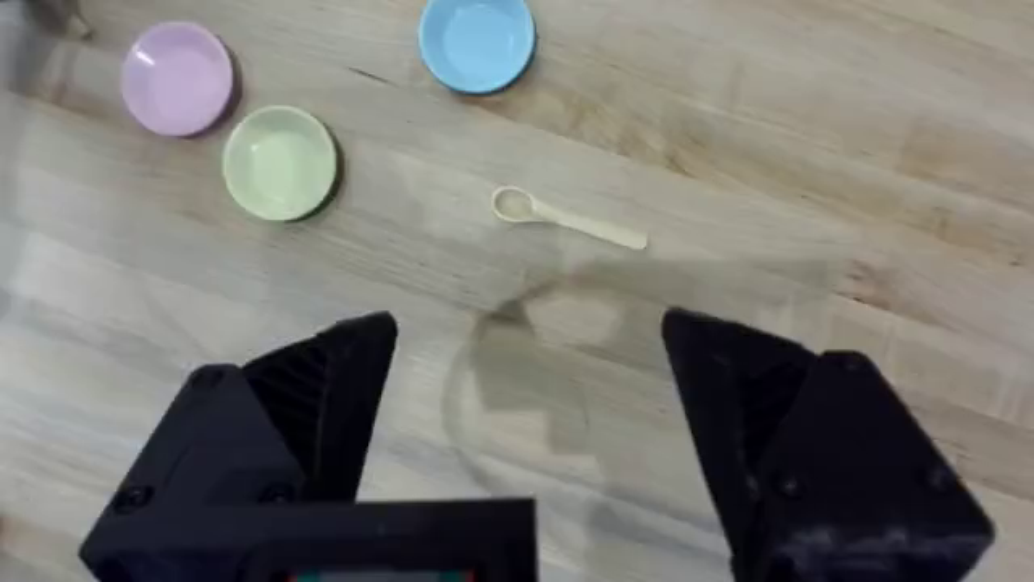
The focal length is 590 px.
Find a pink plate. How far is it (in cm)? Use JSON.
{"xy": [180, 78], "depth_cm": 41.6}
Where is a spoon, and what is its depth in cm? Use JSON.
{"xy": [566, 219], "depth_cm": 40.8}
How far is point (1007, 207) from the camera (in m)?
0.398
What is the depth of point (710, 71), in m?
0.406
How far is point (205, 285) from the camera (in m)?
0.420
